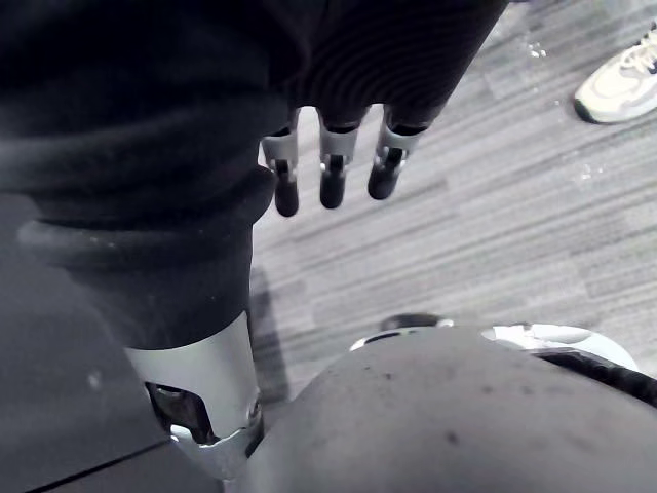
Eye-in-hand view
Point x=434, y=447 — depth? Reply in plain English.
The depth of point x=434, y=447 is 2.7 inches.
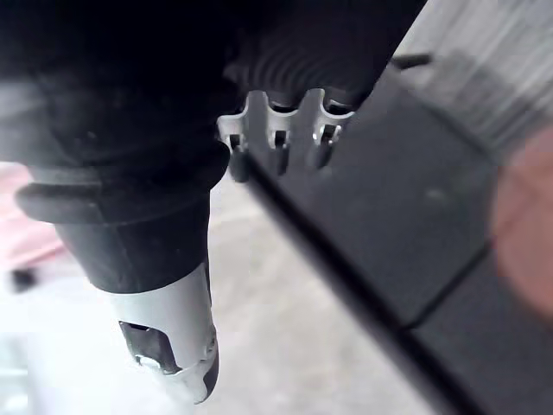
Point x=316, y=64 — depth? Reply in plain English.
The depth of point x=316, y=64 is 3.2 inches.
